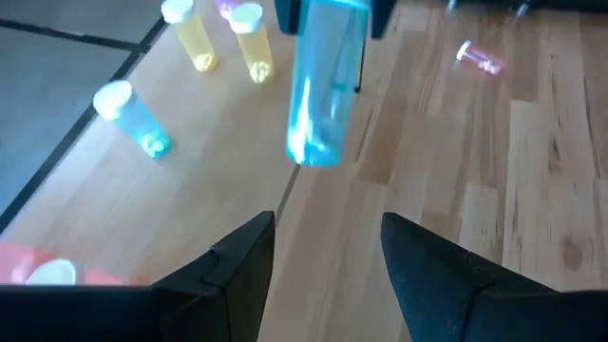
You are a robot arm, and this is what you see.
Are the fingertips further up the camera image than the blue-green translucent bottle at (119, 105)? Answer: no
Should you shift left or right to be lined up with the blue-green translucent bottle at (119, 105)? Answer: left
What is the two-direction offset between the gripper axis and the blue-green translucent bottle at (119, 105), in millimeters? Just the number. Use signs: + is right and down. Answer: -131, -29
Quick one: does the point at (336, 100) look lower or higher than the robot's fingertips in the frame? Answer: higher
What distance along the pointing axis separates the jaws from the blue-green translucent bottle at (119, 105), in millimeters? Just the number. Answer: 104
